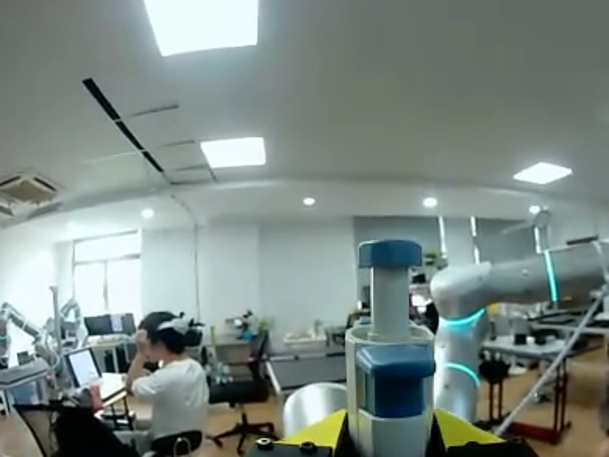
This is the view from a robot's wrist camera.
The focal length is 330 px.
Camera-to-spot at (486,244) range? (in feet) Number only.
18.4
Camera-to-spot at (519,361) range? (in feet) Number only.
11.9
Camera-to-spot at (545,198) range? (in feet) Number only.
14.4
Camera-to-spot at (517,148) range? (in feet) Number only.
9.8
